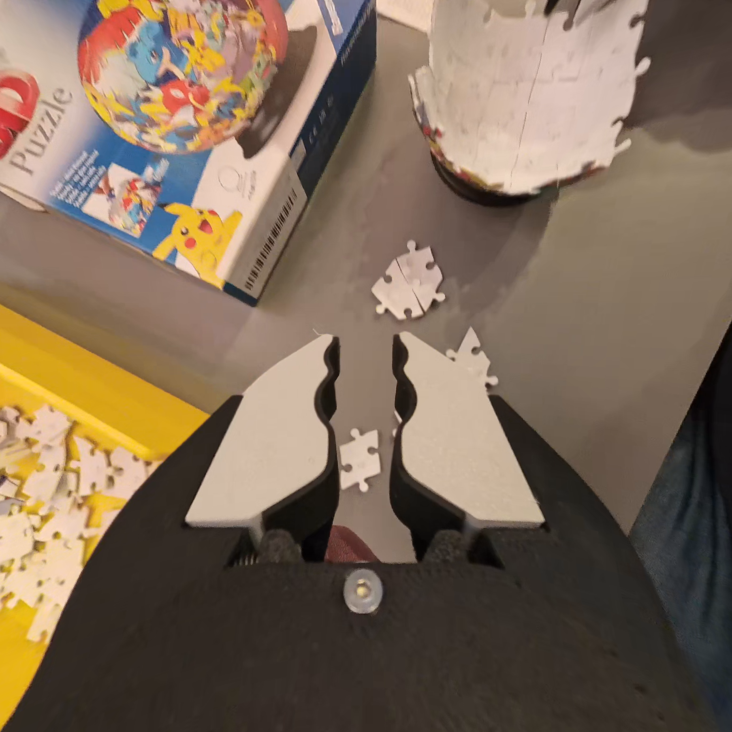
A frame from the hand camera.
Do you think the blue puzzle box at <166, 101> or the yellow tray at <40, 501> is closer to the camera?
The blue puzzle box
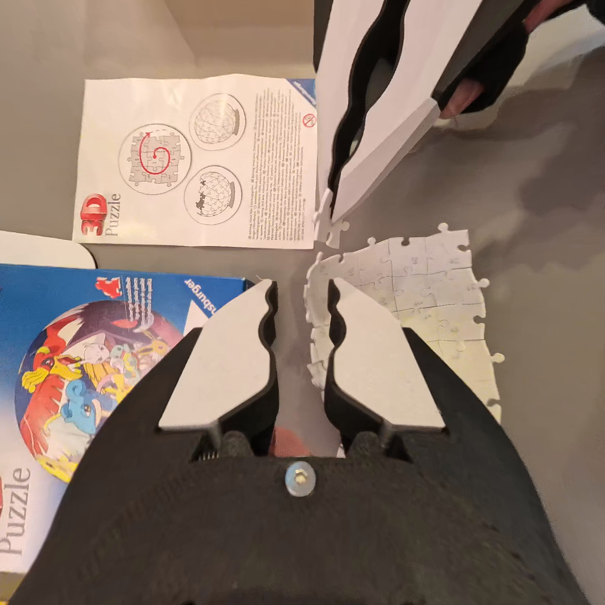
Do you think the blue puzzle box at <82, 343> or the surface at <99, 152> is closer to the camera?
The blue puzzle box at <82, 343>
